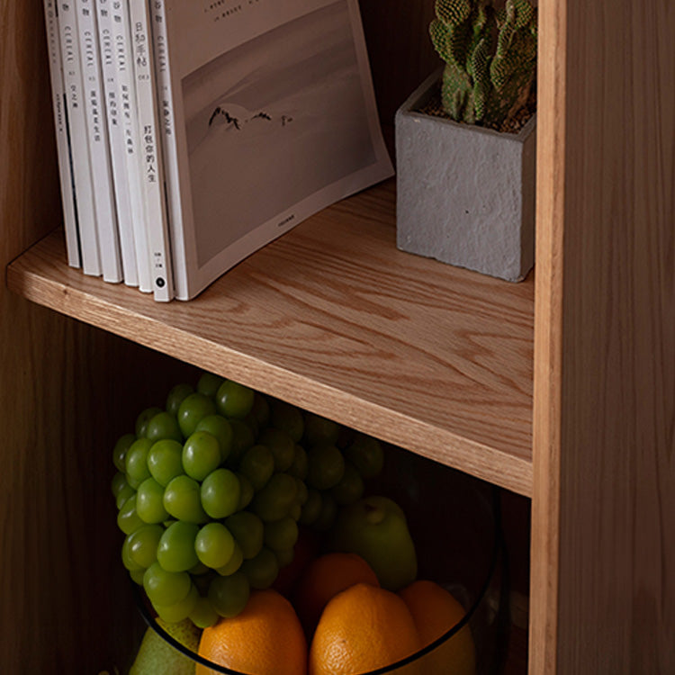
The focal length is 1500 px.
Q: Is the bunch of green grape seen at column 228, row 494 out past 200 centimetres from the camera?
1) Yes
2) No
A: 2)
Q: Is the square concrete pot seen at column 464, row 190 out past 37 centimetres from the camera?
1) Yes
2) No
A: 1)
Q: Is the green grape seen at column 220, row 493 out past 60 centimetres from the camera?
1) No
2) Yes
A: 2)
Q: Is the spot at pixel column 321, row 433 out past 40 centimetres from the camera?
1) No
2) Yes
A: 2)
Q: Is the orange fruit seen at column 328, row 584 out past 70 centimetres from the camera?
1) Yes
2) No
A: 1)
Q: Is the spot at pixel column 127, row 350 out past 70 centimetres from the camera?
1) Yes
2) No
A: 1)
